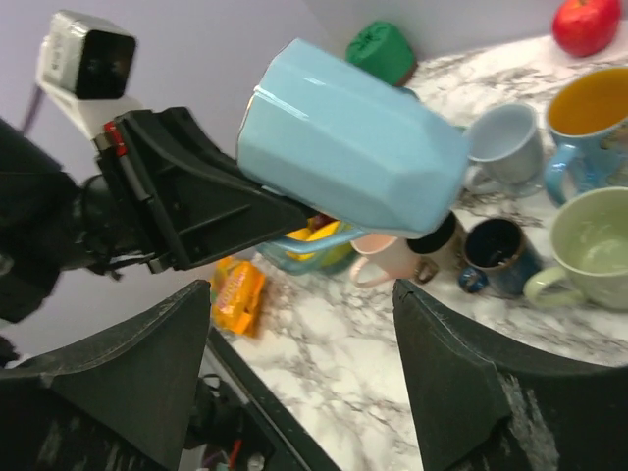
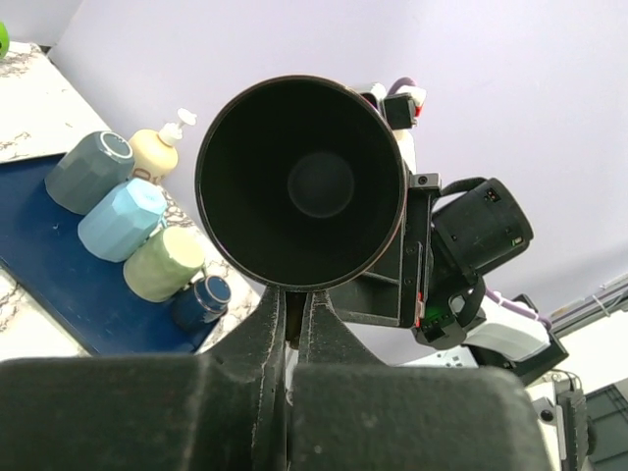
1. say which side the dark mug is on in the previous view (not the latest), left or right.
right
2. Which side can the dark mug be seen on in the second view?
left
